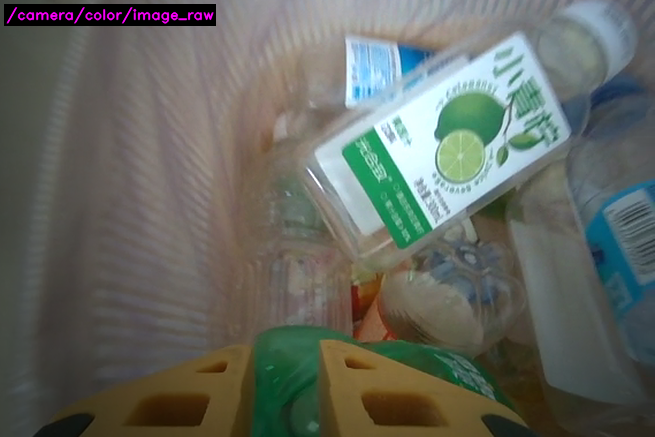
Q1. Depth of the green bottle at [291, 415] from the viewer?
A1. 4.8 inches

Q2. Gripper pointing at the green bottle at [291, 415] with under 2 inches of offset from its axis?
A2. yes

